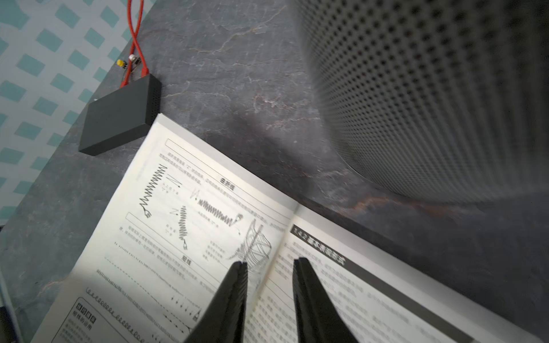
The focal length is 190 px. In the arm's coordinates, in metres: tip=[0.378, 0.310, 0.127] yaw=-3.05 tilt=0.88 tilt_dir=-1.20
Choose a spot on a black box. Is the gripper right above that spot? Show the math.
Black box: pixel (121, 116)
Spot straight below the gripper: (307, 261)
Gap right in the picture ≈ -0.303 m
Gap up in the picture ≈ 0.209 m
Picture right, in the arm's axes = (cos(yaw), sin(yaw)) = (cos(-3.05), sin(-3.05)) = (-0.996, -0.091)
Picture up, in the arm's axes = (-sin(yaw), cos(yaw)) = (0.091, -0.996)
Move = gap right × picture right + gap up × picture up = -0.303 × (-0.996, -0.091) + 0.209 × (0.091, -0.996) = (0.321, -0.181) m
Target = tip + move = (0.378, 0.310) + (0.321, -0.181) = (0.699, 0.129) m
Length of the move = √(0.321² + (-0.181)²) = 0.369 m
Lined up (within 0.02 m)? 0.369 ≥ 0.02, so no
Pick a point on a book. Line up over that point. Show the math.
Book: pixel (193, 216)
Spot straight below the gripper: (307, 261)
Gap right in the picture ≈ -0.095 m
Gap up in the picture ≈ 0.038 m
Picture right, in the arm's axes = (cos(yaw), sin(yaw)) = (cos(-3.05), sin(-3.05)) = (-0.996, -0.091)
Picture up, in the arm's axes = (-sin(yaw), cos(yaw)) = (0.091, -0.996)
Move = gap right × picture right + gap up × picture up = -0.095 × (-0.996, -0.091) + 0.038 × (0.091, -0.996) = (0.098, -0.029) m
Target = tip + move = (0.378, 0.310) + (0.098, -0.029) = (0.476, 0.281) m
Length of the move = √(0.098² + (-0.029)²) = 0.102 m
Lined up before moving (within 0.02 m)? 0.102 ≥ 0.02, so no
